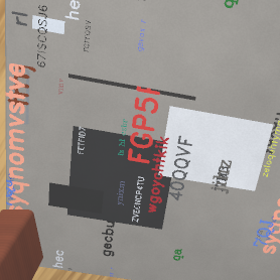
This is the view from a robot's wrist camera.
1. Please report the distance between the lens and the box located at <234, 84>.
[A] 11.8 centimetres
[B] 19.4 centimetres
B
2. What's the distance to point <132, 93> from the camera position?
[A] 31.9 centimetres
[B] 20.3 centimetres
B
3. In this picture, how far from the camera is point <272, 33>?
[A] 18.3 centimetres
[B] 33.6 centimetres
A
4. Checking: how far is point <251, 0> from my camera right now?
[A] 32.7 centimetres
[B] 17.8 centimetres
[C] 60.0 centimetres
B
5. Say the depth of point <161, 191>.
[A] 45.3 centimetres
[B] 10.9 centimetres
[C] 22.2 centimetres
C
6. Now find how far point <161, 191> is from the box located at <234, 84>.
[A] 6.8 centimetres
[B] 3.2 centimetres
[C] 4.6 centimetres
A
7. What's the distance to point <104, 74> from the camera position?
[A] 20.1 centimetres
[B] 33.8 centimetres
A
